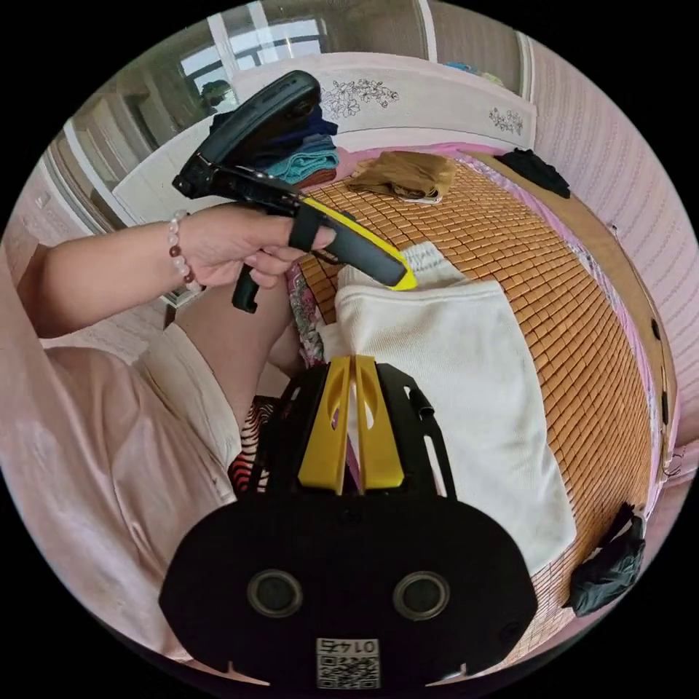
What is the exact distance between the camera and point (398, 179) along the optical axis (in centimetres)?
44.0

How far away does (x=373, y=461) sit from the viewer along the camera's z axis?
65 mm

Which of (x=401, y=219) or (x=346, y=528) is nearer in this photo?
(x=346, y=528)

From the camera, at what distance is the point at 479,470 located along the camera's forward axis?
0.208 m

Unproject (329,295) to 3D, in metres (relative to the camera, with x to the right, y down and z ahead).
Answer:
(-0.042, -0.119, 0.379)

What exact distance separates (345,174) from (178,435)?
81.5 cm

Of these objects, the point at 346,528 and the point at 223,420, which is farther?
the point at 223,420

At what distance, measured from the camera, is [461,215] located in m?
0.443

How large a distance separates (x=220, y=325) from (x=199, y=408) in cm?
13.7

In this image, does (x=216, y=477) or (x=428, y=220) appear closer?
(x=216, y=477)

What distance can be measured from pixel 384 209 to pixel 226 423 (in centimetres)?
60.6

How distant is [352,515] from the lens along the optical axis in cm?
4.6

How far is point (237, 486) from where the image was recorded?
285 millimetres

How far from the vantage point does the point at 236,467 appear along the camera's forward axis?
0.299 meters

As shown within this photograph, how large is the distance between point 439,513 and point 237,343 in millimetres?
351

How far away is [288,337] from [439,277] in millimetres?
372

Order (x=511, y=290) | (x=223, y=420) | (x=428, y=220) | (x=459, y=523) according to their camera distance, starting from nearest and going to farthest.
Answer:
1. (x=459, y=523)
2. (x=223, y=420)
3. (x=511, y=290)
4. (x=428, y=220)

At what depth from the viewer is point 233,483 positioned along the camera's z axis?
0.942ft

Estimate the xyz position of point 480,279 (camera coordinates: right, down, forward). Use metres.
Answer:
(0.277, -0.167, 0.367)

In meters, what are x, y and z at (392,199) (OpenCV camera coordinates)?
(0.120, -0.466, 0.490)

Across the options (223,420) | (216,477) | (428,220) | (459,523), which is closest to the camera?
(459,523)

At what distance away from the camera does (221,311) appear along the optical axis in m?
0.299

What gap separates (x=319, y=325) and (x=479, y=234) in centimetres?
47.0
